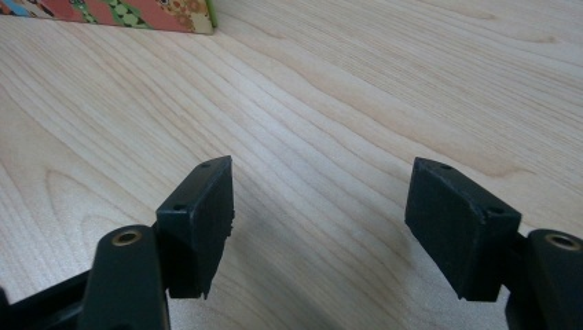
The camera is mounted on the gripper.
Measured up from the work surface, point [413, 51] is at 0.0 cm.
